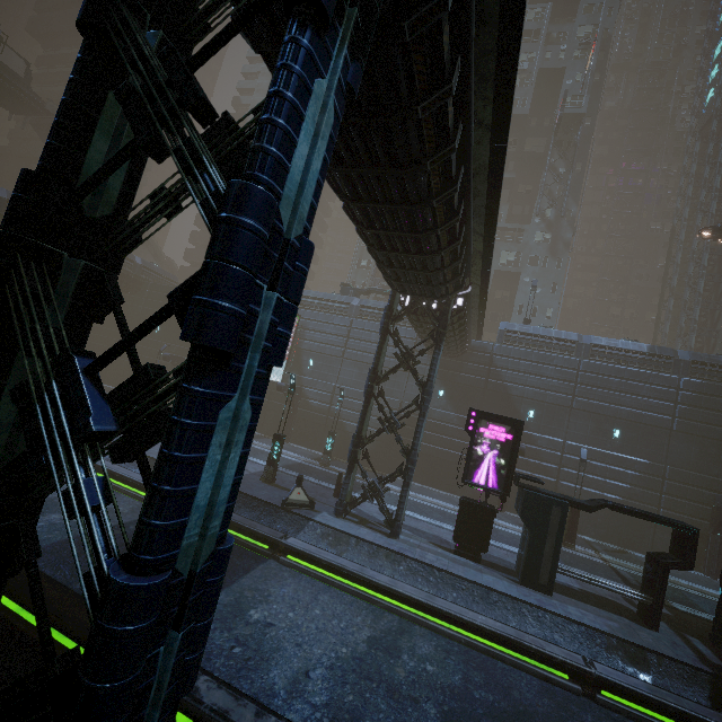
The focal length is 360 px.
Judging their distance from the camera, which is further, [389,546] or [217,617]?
[389,546]

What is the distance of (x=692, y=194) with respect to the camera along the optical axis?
47.6 metres

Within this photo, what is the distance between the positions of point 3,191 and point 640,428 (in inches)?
1949

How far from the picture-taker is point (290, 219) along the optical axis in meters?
3.37

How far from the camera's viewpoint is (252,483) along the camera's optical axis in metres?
17.6

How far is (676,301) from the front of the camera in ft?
151

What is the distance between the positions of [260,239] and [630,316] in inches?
2903

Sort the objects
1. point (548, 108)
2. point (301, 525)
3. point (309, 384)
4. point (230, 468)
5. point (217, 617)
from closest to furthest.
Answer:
point (230, 468)
point (217, 617)
point (301, 525)
point (309, 384)
point (548, 108)

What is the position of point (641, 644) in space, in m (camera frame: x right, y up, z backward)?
(8.78, -8.89, -11.31)

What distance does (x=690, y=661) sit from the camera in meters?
11.0

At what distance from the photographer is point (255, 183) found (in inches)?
113

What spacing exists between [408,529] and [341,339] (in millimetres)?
18456

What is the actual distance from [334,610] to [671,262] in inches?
2231

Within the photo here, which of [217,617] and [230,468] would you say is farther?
[217,617]

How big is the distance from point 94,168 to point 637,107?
297ft

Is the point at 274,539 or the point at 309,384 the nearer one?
the point at 274,539

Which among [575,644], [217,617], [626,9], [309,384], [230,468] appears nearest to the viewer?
[230,468]

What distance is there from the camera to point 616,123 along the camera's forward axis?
6700cm

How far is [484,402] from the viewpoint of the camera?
27750 mm

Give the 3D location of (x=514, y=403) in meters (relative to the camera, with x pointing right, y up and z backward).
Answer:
(11.56, -3.18, -27.11)

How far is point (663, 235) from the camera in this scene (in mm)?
59469

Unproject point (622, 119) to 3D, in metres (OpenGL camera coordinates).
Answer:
(48.15, 44.62, -66.56)

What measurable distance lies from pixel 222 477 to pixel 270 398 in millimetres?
30693
